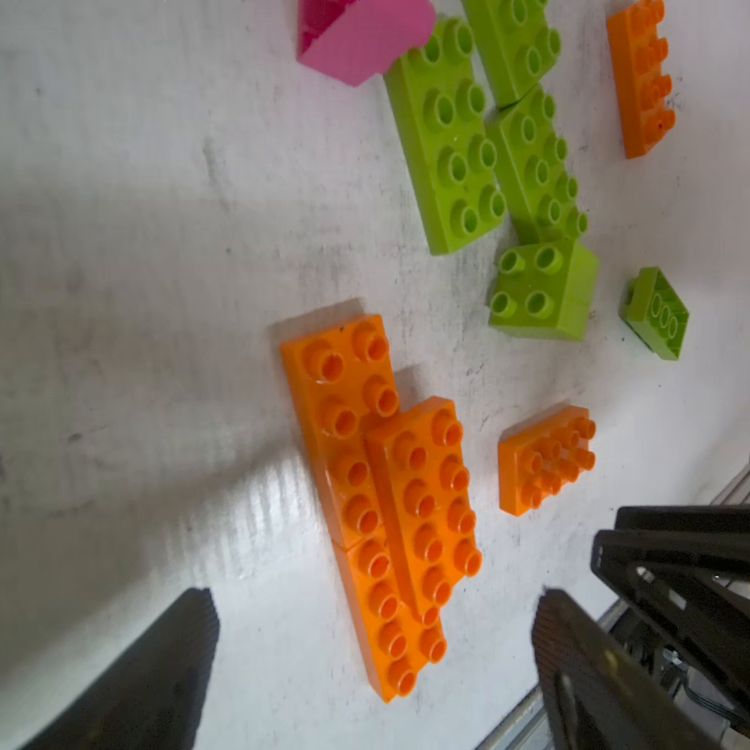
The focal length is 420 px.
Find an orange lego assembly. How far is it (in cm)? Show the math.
Position in the image: (547, 454)
Edge pixels: (528, 429), (560, 489)
Size in pixels = √((560 − 528)² + (489 − 429)²) = 68 px
True size ≈ 3.1 cm
Distance from the camera = focal length × true size ÷ size in pixels = 420 × 3.1 ÷ 68 = 19.1 cm
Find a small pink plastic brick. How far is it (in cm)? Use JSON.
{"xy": [355, 35], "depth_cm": 10.1}
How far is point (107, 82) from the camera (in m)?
0.09
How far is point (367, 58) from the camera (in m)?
0.11
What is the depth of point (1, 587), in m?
0.09
